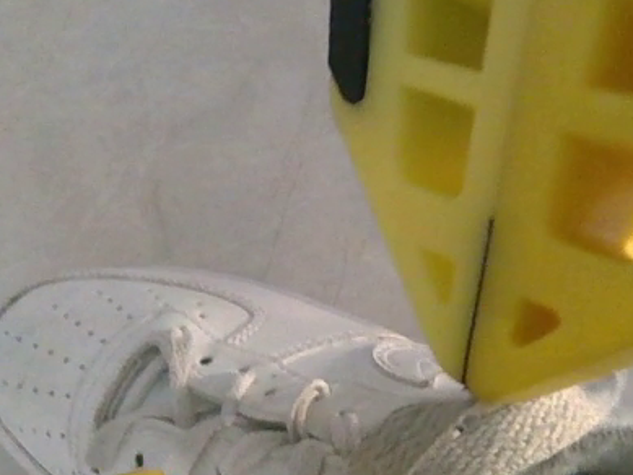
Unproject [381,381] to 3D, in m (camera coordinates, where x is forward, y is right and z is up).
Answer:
(0.157, 0.016, -0.035)

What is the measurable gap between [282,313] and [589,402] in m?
0.10

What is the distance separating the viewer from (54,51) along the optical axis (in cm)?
33.6

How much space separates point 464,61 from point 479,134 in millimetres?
10

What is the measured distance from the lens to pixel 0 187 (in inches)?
11.92

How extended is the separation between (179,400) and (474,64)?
0.13 metres

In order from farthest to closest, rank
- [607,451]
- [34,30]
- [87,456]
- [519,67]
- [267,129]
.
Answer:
[34,30] > [267,129] > [87,456] > [607,451] > [519,67]

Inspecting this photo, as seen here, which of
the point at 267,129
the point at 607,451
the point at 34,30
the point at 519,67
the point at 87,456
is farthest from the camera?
the point at 34,30

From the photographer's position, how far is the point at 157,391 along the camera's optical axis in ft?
0.57

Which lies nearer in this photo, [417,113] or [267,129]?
[417,113]

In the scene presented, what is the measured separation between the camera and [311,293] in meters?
0.25

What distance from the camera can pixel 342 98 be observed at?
7.6cm

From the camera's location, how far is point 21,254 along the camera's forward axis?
28.4 centimetres

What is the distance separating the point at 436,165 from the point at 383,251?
18.5 cm

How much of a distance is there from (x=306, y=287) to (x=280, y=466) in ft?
0.40

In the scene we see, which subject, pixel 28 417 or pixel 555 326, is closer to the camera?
pixel 555 326

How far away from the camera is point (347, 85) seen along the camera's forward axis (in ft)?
0.24

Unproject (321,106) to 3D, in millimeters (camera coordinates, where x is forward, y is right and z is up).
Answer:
(292, 2, 59)

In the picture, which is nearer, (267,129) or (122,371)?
(122,371)

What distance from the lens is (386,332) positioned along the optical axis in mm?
191

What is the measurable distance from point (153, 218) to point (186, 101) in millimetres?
63

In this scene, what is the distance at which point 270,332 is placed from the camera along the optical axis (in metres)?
0.19

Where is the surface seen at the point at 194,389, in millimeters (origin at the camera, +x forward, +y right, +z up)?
(167, -32, -40)
